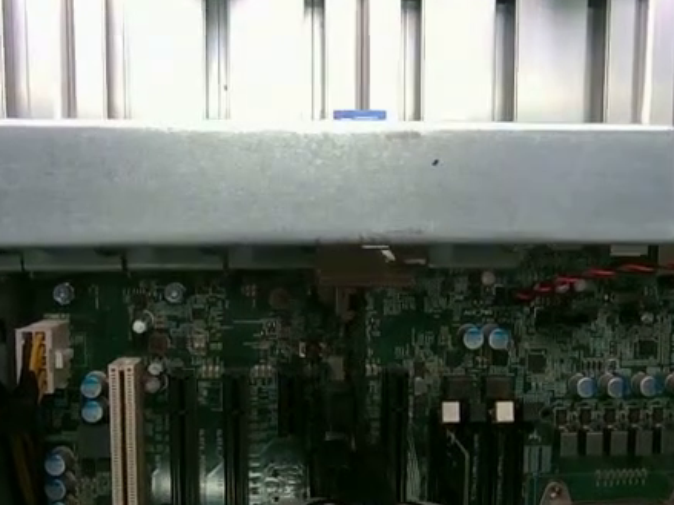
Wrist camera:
[request] The point at 229,186 to the point at 372,341, how far? Report lengths in cm.
[reply] About 16.3 cm
[request] Give me the direct distance from the point at 553,281 to the point at 565,359. Report lengths in cm.
[reply] About 3.4 cm
[request] Along the viewing direction, how far away is the point at 594,118? Report lengths in cm.
[reply] About 26.1 cm
[request] Depth to the point at 229,186, please. Report lengths in cm.
[reply] About 8.1 cm
